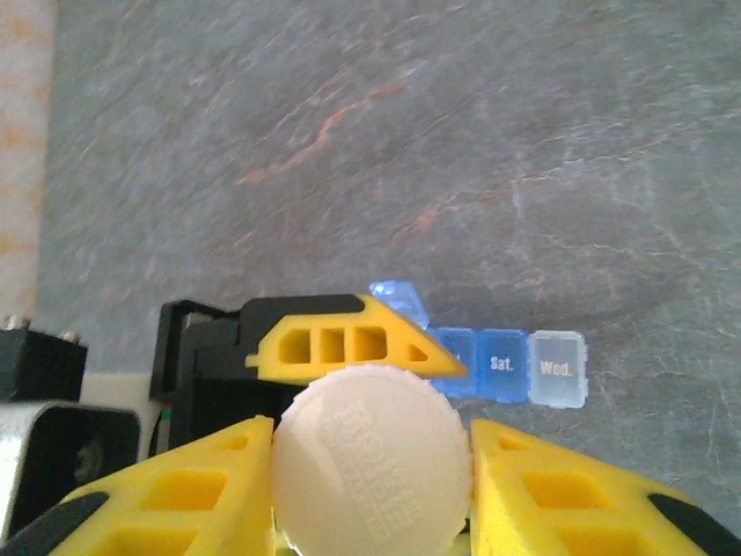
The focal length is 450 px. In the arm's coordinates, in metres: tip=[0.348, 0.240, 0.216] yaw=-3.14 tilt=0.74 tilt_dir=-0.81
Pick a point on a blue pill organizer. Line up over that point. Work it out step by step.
Blue pill organizer: pixel (500, 364)
Where the gripper would land: (377, 444)
Offset right in the picture ≈ -0.027 m, after correcting for the viewing angle (in raw pixels, the point is right of the landing spot)
Offset up in the picture ≈ -0.007 m, after correcting for the viewing angle (in raw pixels, the point is above the landing spot)
Picture right, in the arm's axes = (cos(yaw), sin(yaw)) = (cos(-3.14), sin(-3.14)) = (-1.000, -0.002)
Picture up, in the arm's axes = (-sin(yaw), cos(yaw)) = (0.002, -1.000)
Move = offset right × picture right + offset up × picture up = -0.027 × (-1.000, -0.002) + (-0.007) × (0.002, -1.000) = (0.027, 0.007) m
New position = tip + move = (0.348, 0.240) + (0.027, 0.007) = (0.375, 0.247) m
Distance to move = √(0.027² + 0.007²) = 0.028 m
Already lined up (within 0.02 m)? 0.028 ≥ 0.02, so no
